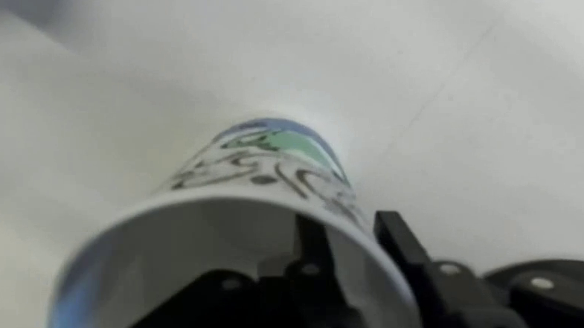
From the viewpoint of this photo, the surface at 361,136 is 0.225 m away.
Straight-line distance, the surface at 102,213 to the surface at 361,136: 0.121 m.
The camera sees the surface at 149,119 at a depth of 0.227 m.
The surface at 149,119 and the surface at 167,131 sit about 0.009 m from each other.
From the viewpoint of this photo, the surface at 102,213 is 0.244 m away.
The surface at 167,131 lies at roughly 0.228 m from the camera.
Relative to the camera, the surface at 208,100 sits at a depth of 0.223 m.
